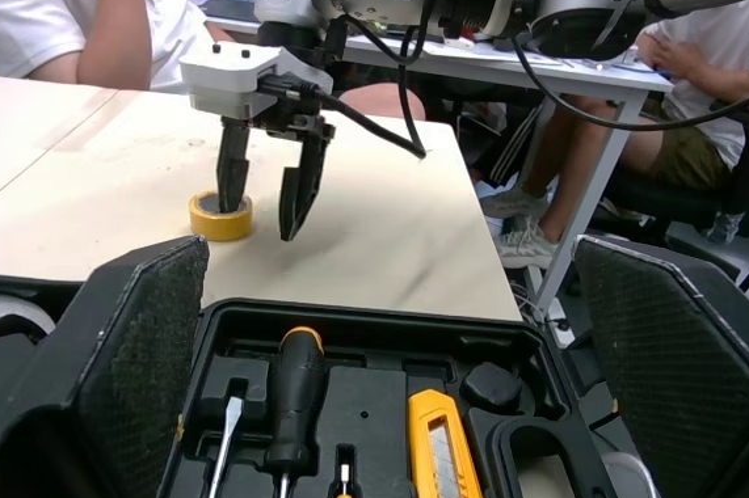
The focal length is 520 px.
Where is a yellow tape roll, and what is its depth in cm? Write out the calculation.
Location: (221, 228)
Opposite edges: (191, 214), (251, 219)
Apparent size = sqrt((251 - 191)**2 + (219 - 214)**2) = 60 px
Physical size ~ 4.4 cm
Distance = focal length * physical size / apparent size = 520 * 4.4 / 60 = 38.1 cm
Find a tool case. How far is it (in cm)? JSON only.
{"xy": [106, 464], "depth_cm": 6.0}
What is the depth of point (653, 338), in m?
0.074
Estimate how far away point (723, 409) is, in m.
0.061
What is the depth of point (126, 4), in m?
0.742
